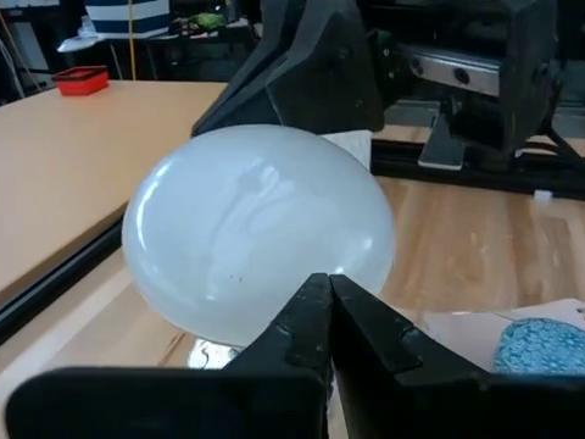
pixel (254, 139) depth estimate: 15.0 cm.
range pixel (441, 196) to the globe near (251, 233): 37.9 cm.
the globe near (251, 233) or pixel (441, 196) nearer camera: The globe near (251, 233).
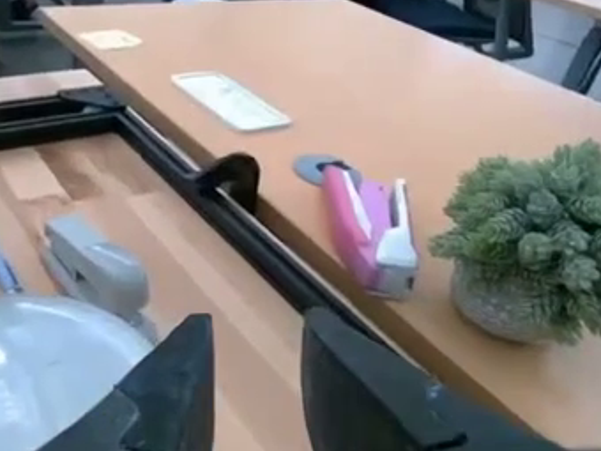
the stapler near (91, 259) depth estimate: 36.3 cm.
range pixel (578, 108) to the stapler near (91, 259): 85.9 cm.
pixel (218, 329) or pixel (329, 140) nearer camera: Pixel (218, 329).
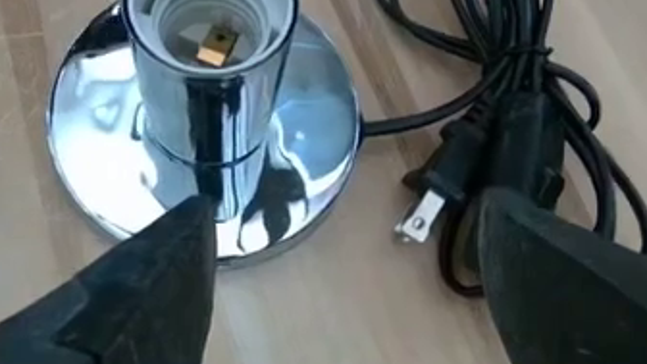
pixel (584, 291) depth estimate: 7.7 cm.
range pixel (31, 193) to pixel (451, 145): 13.2 cm.
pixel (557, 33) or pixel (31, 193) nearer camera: Pixel (31, 193).
